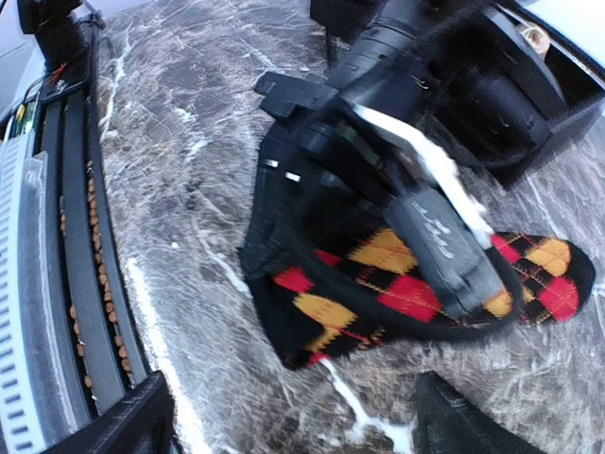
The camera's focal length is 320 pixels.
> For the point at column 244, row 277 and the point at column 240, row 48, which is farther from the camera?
point at column 240, row 48
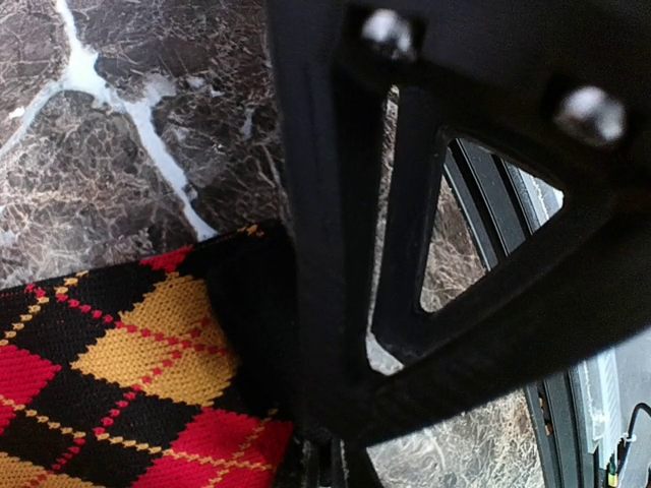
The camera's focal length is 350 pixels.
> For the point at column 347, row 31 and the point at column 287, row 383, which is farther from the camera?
point at column 287, row 383
